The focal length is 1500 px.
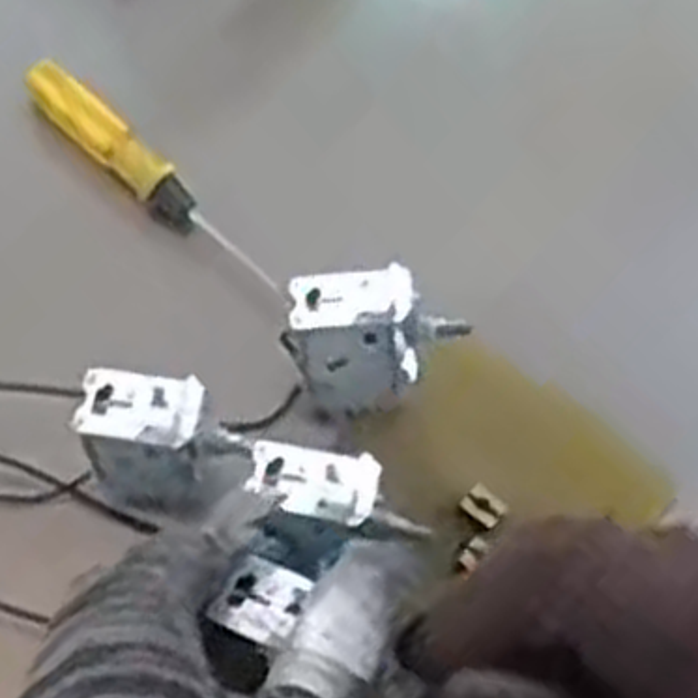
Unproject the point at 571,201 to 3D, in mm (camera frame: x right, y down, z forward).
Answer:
(111, -74, 750)

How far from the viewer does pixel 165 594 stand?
388mm

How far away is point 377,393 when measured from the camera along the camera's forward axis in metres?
0.491

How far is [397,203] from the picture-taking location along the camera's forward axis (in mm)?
753

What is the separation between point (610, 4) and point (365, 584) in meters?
0.364

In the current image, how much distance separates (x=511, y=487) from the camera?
1.734 feet

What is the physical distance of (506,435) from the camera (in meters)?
0.530

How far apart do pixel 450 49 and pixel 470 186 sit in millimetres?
77

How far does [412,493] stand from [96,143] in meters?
0.167

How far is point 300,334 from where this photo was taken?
477 mm

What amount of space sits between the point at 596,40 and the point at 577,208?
3.77 inches

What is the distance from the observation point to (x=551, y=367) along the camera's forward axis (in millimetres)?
810

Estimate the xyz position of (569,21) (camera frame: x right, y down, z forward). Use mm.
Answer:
(101, -150, 687)

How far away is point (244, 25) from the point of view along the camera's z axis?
67.0 centimetres

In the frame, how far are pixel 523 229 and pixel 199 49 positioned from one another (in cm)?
19.8

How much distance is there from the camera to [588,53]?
2.277ft

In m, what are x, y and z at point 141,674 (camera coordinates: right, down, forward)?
(-0.050, 0.078, 0.361)

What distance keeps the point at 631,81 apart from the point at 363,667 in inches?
15.21
